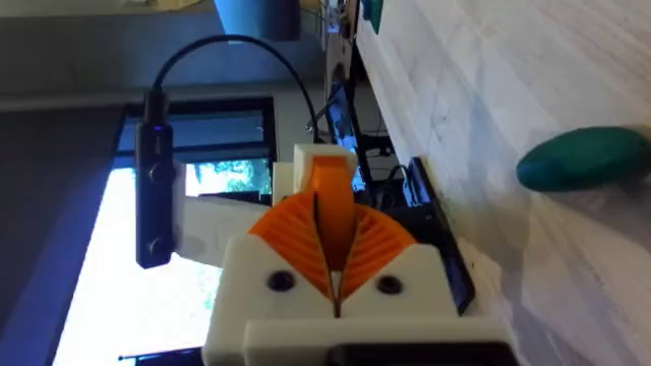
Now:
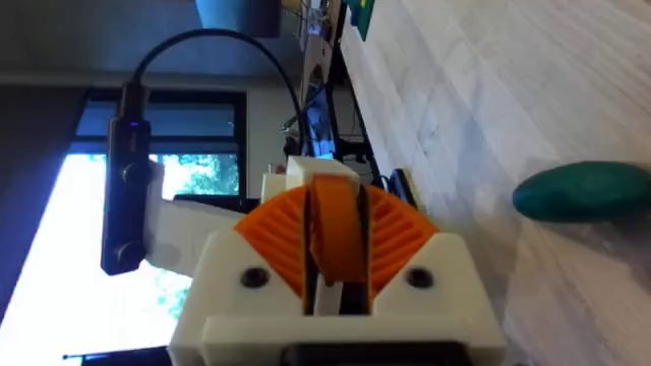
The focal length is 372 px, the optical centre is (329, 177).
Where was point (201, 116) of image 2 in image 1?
[232, 123]
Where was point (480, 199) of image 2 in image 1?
[491, 177]
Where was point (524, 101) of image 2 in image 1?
[524, 76]
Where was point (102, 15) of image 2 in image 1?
[133, 35]
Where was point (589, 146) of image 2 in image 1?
[586, 114]
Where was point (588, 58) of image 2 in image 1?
[579, 26]
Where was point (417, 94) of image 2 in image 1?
[428, 80]
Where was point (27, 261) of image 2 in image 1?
[83, 271]
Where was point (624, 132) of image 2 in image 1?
[617, 96]
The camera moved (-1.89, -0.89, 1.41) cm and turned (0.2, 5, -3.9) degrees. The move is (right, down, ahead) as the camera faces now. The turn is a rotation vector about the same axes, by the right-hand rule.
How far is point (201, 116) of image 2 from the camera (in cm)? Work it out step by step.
Same point in image 1: (232, 123)
Lens distortion: small
Without the rotation = (232, 123) rotated by (-0.2, -5, 3.9) degrees = (201, 115)
Shift in y = 115 - 116 = -1 px, too small to triangulate
Depth by eye ~ 377.6 cm
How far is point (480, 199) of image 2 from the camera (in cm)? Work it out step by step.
Same point in image 1: (491, 177)
Lens distortion: small
Without the rotation = (491, 177) rotated by (-0.2, -5, 3.9) degrees = (453, 188)
Shift in x = 453 - 480 = -27 px
Pixels from centre = 453 - 329 = 124 px
Depth = (focal length * move right - pixels from centre * move ahead) / shift = (372 * (-1.89) - 124 * 1.41) / (-27) = (-703.08 - 174.84) / (-27) = -877.92 / (-27) = 32.5 cm
